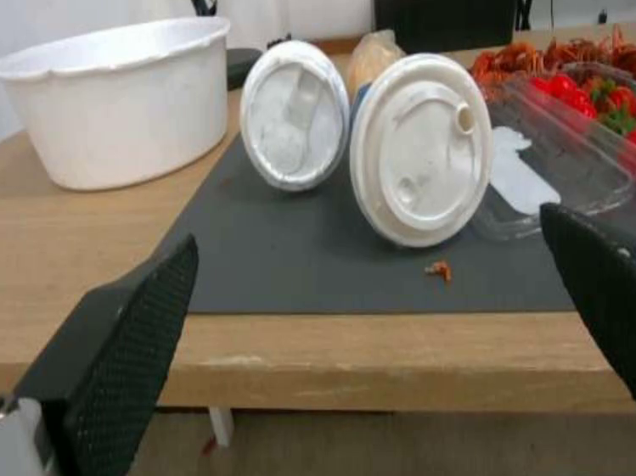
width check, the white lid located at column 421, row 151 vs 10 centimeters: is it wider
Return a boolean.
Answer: false
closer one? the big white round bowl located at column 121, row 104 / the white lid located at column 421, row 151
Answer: Closer: the white lid
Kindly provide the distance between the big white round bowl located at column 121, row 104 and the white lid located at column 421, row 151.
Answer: 10.4 inches or so.
